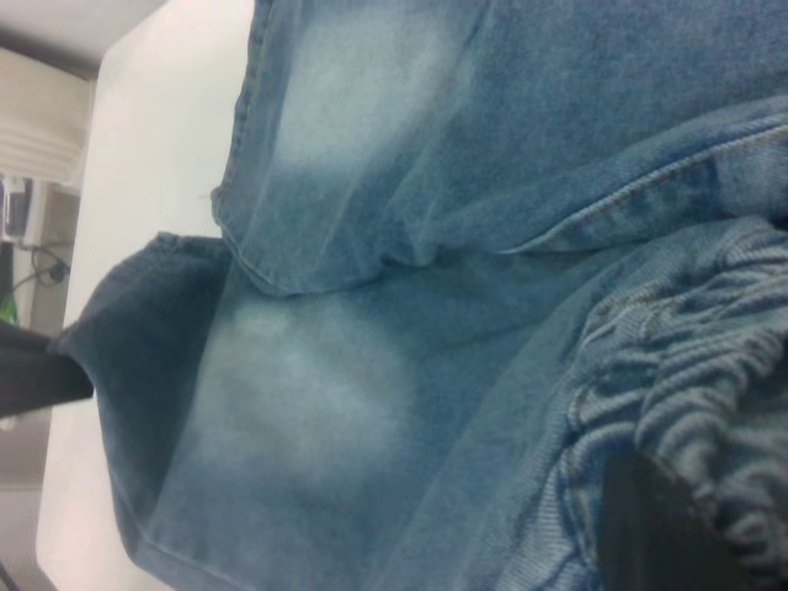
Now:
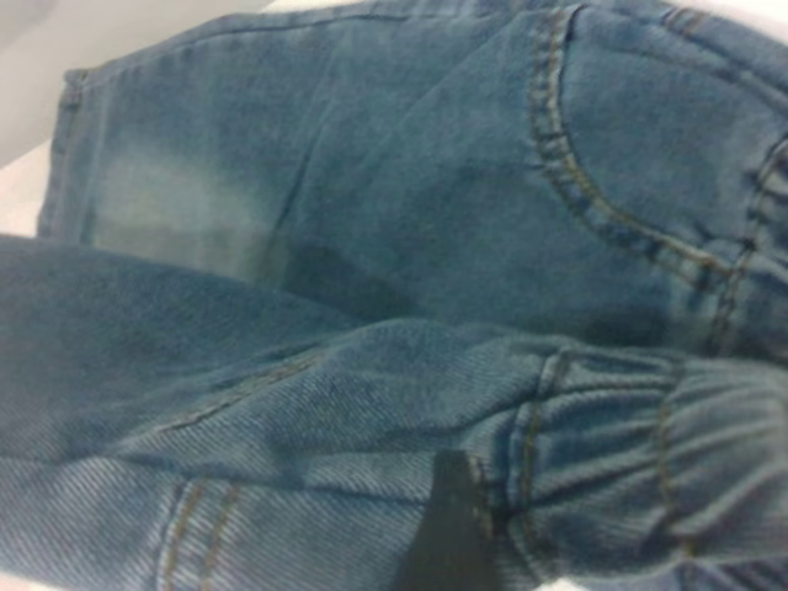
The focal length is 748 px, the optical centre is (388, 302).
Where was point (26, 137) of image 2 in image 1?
out of view
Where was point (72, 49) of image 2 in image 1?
out of view
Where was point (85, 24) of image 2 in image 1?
out of view
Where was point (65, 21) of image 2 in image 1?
out of view
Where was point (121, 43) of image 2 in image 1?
out of view
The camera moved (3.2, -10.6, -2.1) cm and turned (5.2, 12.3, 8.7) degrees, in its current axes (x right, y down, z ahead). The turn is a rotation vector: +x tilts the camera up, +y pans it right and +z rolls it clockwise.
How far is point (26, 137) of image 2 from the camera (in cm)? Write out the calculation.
Same point in image 1: out of view, so can't triangulate
Estimated depth ≈ 60.9 cm
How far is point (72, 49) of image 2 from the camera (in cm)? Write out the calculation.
Same point in image 1: out of view, so can't triangulate
Estimated depth ≈ 50.8 cm
